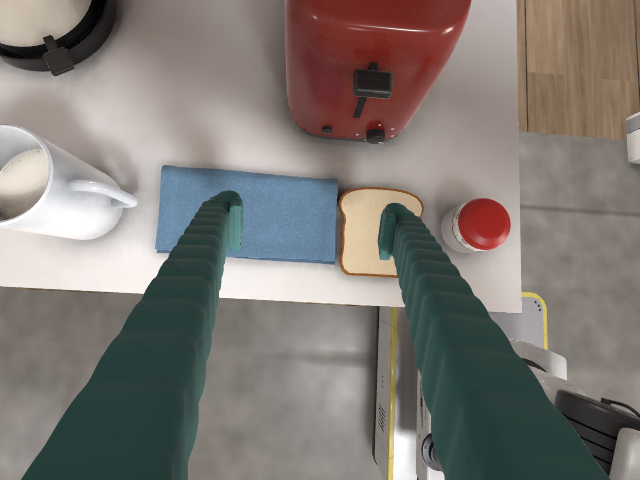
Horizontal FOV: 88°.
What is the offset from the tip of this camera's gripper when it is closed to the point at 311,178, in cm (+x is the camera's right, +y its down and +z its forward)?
(-0.4, -6.4, 12.1)

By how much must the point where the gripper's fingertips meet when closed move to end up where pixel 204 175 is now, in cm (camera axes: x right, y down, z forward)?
(-13.8, -6.6, 11.3)

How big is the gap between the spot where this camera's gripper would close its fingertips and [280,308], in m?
1.054

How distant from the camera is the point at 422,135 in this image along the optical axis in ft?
1.478

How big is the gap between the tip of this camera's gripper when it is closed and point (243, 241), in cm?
13.9

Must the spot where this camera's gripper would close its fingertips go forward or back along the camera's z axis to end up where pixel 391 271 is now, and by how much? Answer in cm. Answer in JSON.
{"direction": "forward", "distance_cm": 11.0}

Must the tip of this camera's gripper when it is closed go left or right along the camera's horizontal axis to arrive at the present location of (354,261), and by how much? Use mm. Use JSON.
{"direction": "right", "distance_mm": 50}

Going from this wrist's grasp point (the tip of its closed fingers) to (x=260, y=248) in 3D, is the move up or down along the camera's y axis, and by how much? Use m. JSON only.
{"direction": "down", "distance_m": 0.026}

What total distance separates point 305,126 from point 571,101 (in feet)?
5.423

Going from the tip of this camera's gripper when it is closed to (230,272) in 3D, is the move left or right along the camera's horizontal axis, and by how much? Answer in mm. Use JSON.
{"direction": "left", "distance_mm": 105}

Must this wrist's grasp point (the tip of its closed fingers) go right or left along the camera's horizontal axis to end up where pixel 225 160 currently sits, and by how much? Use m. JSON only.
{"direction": "left", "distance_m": 0.116}

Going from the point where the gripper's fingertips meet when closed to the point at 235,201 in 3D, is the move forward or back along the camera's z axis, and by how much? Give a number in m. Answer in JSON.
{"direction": "back", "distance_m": 0.027}

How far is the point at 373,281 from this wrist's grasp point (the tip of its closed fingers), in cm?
15.8

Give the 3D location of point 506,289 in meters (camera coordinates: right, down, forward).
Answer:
(0.245, 0.065, 0.433)

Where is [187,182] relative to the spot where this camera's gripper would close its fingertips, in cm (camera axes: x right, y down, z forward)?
(-15.8, -5.7, 11.0)

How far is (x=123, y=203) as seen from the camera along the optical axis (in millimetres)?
378

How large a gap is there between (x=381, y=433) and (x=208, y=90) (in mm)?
1131

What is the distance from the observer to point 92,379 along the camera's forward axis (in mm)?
74

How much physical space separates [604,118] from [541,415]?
6.469 feet

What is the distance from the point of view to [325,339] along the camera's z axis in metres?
1.303
